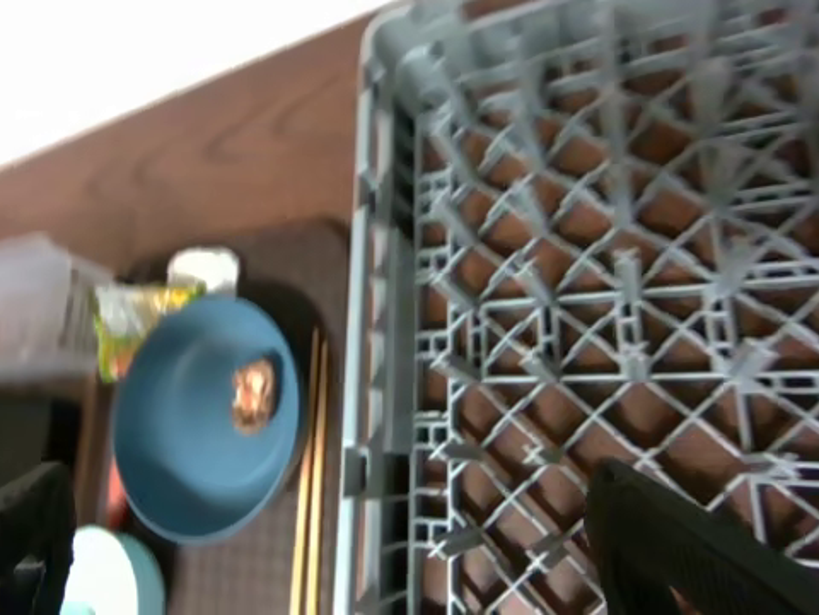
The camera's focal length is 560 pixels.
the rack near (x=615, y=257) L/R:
right
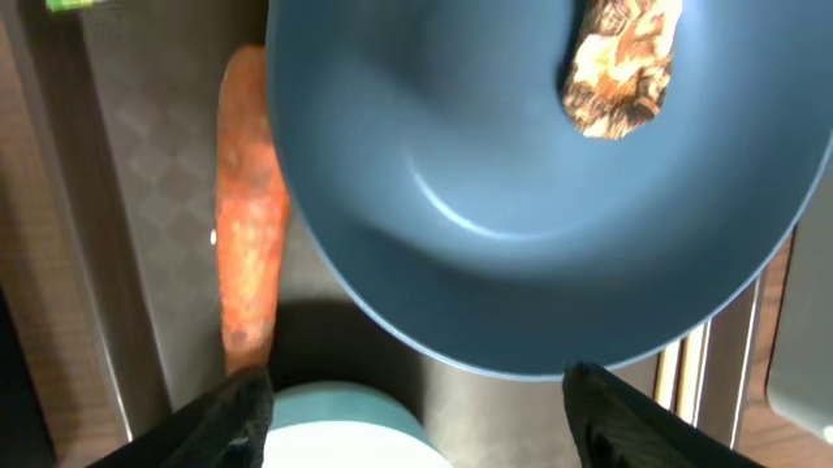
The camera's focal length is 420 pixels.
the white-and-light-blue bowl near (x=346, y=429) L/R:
left
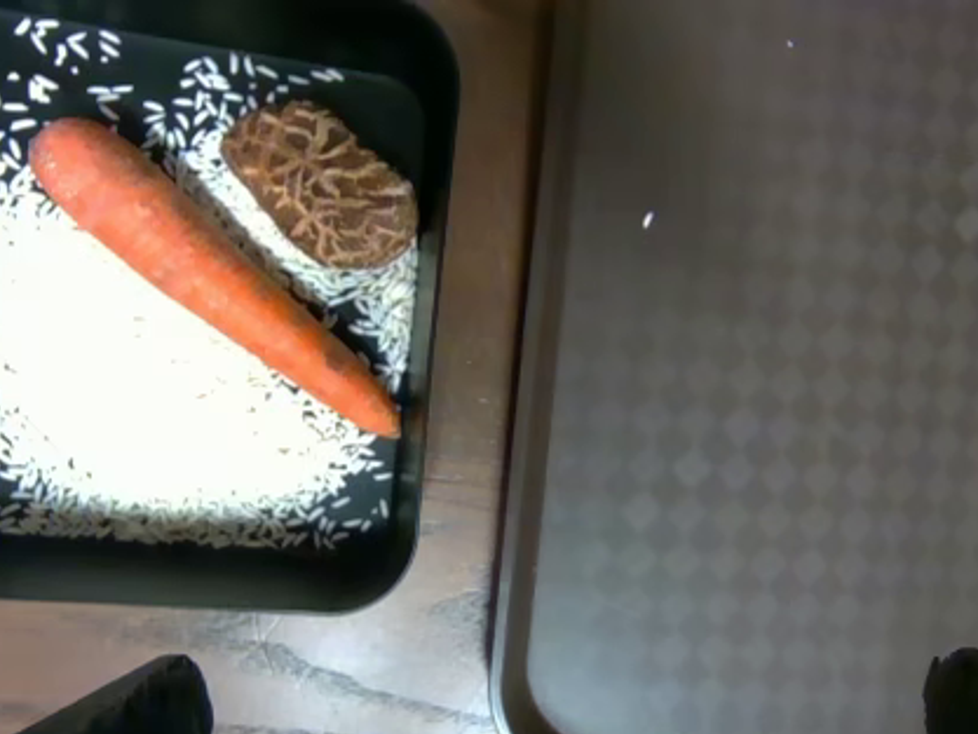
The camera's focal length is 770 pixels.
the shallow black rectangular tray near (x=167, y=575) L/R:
left
